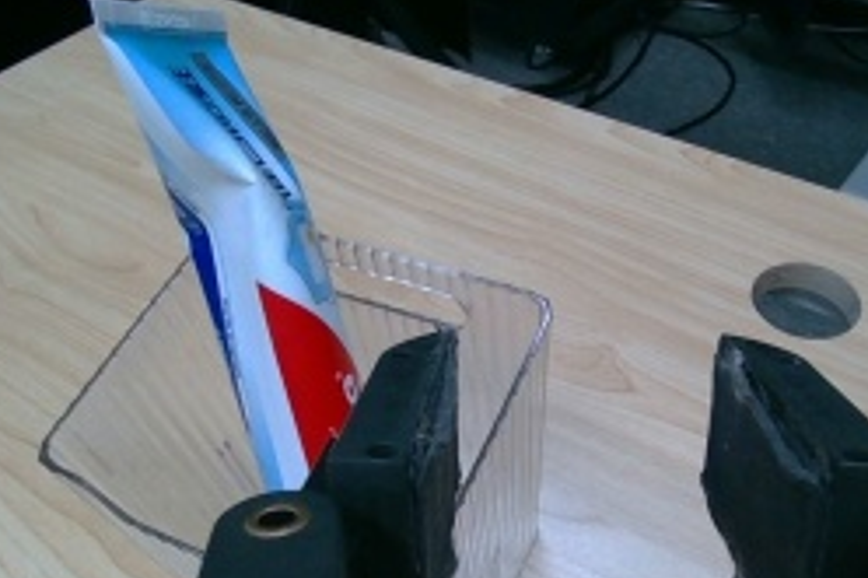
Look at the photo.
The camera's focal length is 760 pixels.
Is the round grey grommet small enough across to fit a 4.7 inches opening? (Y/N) Y
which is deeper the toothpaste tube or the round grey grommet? The round grey grommet
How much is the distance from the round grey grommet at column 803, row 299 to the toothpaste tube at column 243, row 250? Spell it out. Eleven inches
